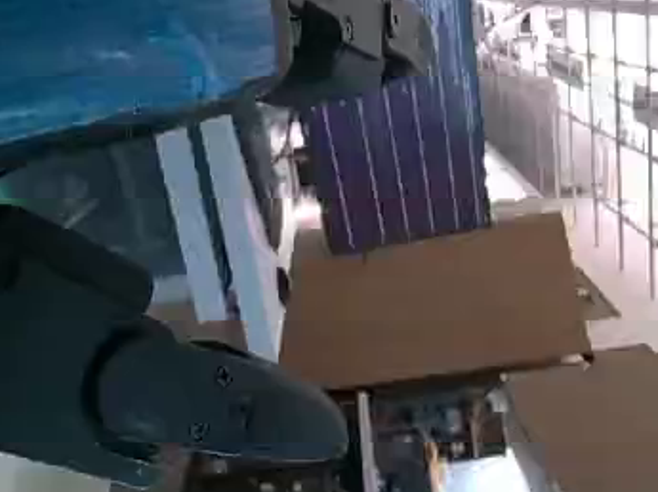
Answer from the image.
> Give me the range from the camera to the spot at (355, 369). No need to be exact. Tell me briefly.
Measured from the camera, the spot at (355, 369) is 3.3 metres away.
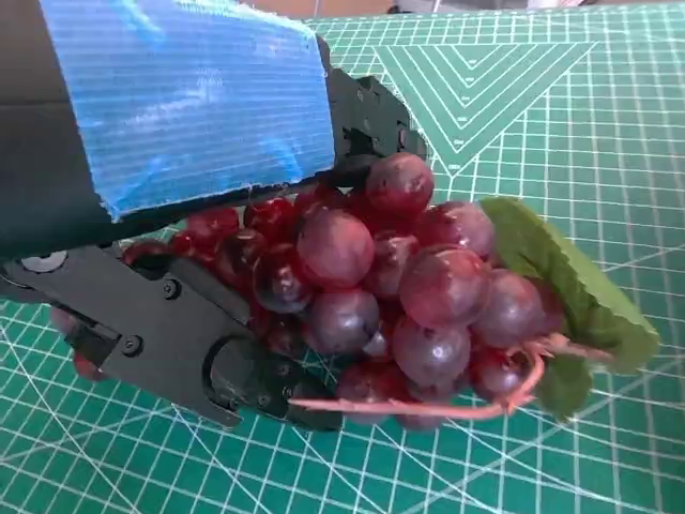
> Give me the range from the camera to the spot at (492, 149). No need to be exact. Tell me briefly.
Measured from the camera, the spot at (492, 149) is 0.2 metres away.
